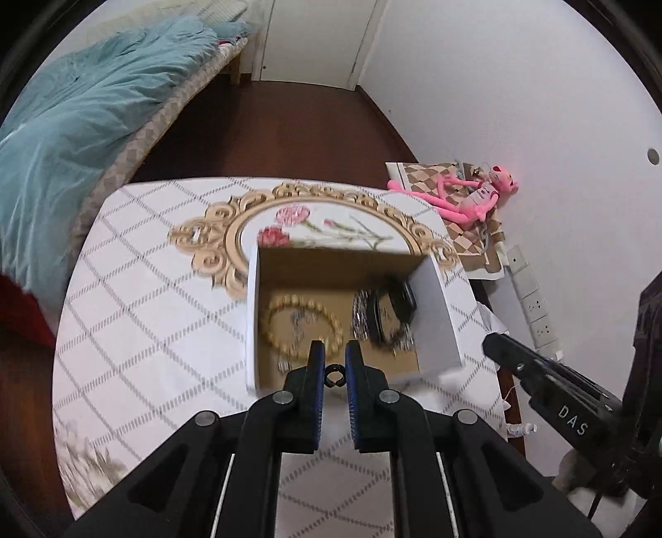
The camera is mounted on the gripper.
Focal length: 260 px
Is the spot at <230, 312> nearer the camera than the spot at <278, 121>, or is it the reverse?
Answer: The spot at <230, 312> is closest.
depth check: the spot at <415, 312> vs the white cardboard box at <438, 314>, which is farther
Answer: The spot at <415, 312>, by depth.
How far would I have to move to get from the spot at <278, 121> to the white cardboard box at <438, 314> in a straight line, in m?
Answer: About 1.467 meters, straight-line.
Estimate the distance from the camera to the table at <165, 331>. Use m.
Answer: Approximately 0.212 meters.
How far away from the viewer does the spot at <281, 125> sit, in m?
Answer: 1.235 meters from the camera.
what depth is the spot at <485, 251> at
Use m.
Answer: 0.750 meters, roughly.
